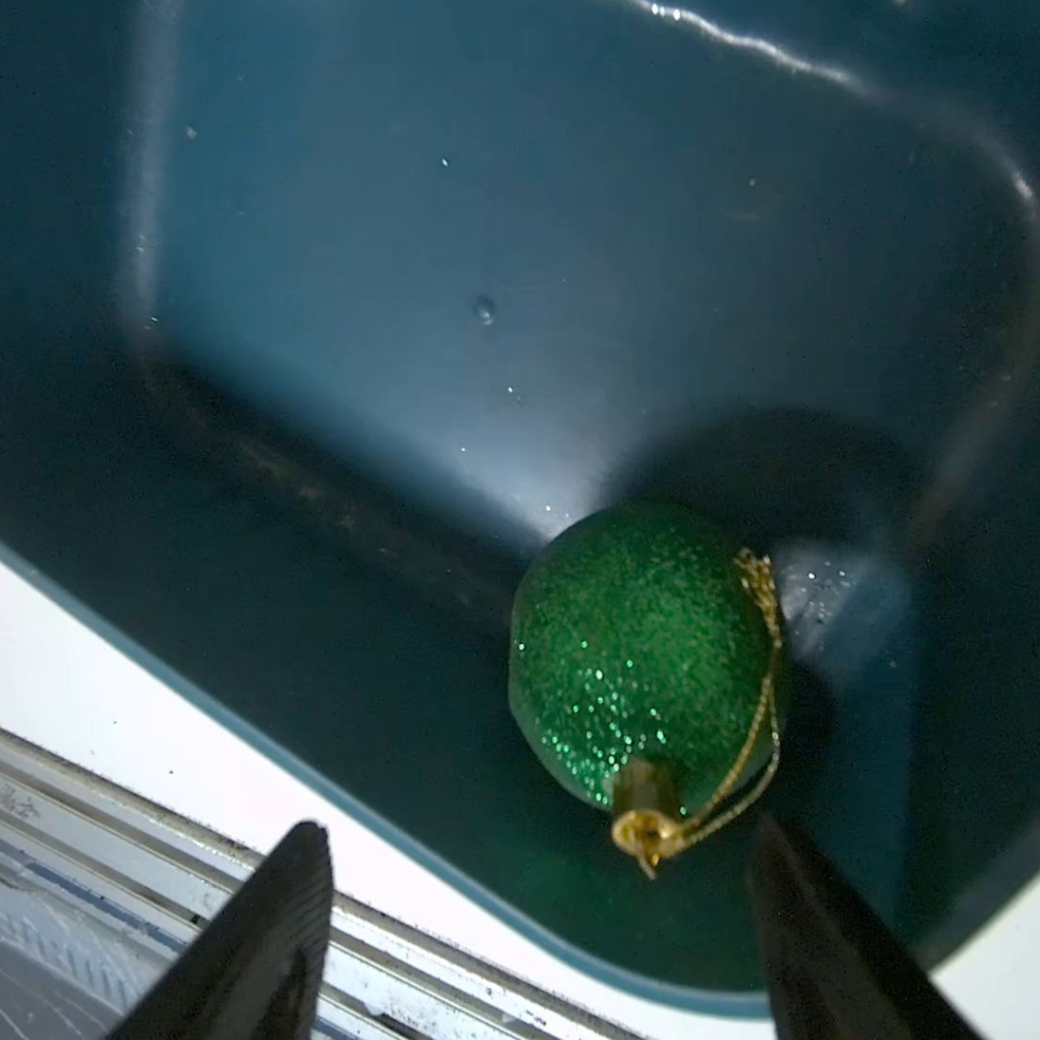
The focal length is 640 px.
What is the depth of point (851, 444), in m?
0.138
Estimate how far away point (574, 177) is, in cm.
14.5
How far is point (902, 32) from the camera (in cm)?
11.6
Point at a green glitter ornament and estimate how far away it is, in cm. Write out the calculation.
Location: (649, 648)
Edge pixels: (548, 769), (769, 563)
Size in pixels = √((769 − 548)² + (769 − 563)²) = 302 px
Actual size ≈ 6.0 cm
Distance = focal length × actual size / size in pixels = 640 × 6.0 / 302 = 12.7 cm
